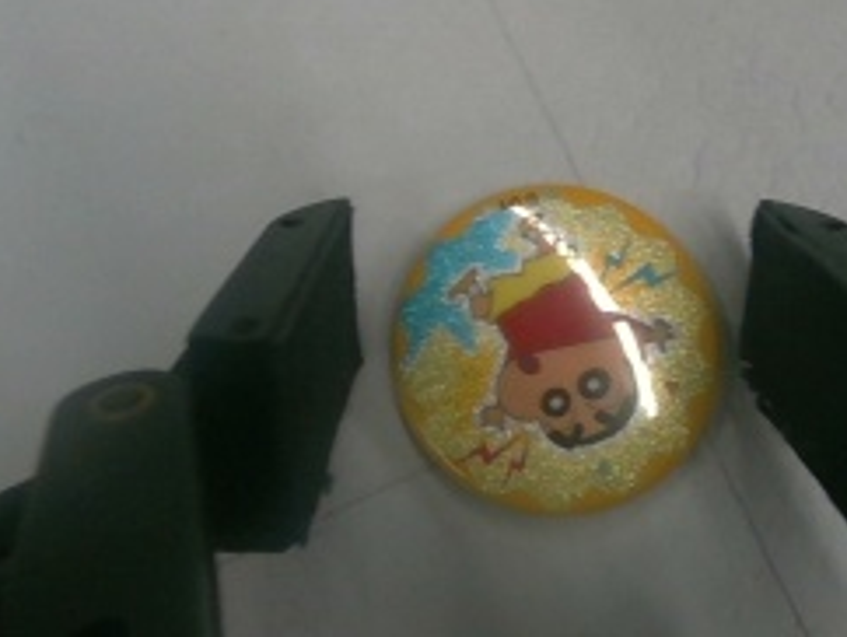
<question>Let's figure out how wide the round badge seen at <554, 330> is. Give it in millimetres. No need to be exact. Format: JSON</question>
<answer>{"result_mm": 43}</answer>
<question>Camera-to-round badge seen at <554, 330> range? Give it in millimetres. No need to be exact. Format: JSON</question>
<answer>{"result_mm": 101}</answer>
